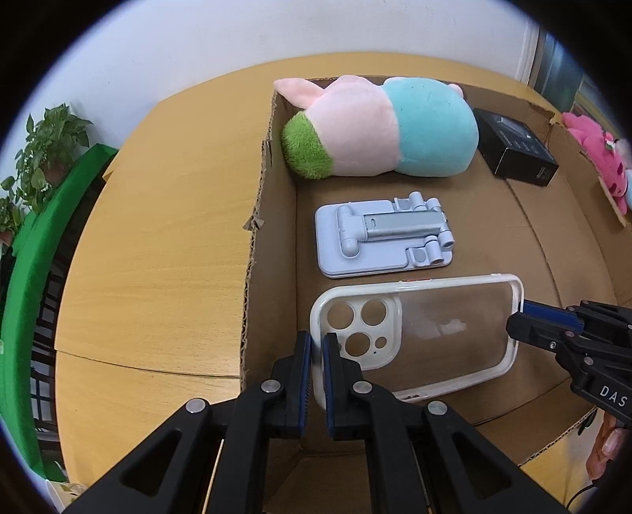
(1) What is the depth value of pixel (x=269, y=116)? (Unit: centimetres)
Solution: Roughly 32.2 centimetres.
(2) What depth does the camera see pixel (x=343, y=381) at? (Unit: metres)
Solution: Roughly 0.083 metres.
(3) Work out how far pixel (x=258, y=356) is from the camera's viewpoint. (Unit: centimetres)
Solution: Roughly 10.4 centimetres.
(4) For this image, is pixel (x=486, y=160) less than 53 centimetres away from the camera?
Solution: Yes.
